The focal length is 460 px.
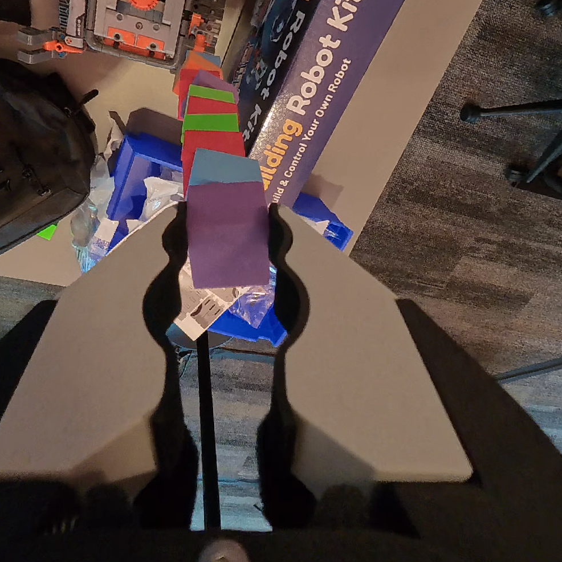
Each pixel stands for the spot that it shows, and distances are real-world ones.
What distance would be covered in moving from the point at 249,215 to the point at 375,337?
65mm

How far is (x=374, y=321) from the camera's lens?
0.301 feet

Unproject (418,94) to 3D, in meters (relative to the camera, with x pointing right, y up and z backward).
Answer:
(0.168, 0.238, -0.591)

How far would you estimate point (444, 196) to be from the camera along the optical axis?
199.4 centimetres

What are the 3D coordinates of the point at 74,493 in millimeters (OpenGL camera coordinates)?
(-29, -29, -62)

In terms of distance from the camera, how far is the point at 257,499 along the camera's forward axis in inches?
125.84

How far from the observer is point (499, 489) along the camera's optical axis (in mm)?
67

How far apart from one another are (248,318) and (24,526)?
2.020ft

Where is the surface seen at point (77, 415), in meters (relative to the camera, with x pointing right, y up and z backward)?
(-0.031, -0.020, -0.068)

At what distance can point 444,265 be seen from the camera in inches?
87.84

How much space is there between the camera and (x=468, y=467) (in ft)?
0.23

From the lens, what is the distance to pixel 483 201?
6.709 ft

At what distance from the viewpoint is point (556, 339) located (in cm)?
271.9

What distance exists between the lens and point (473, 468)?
69 millimetres
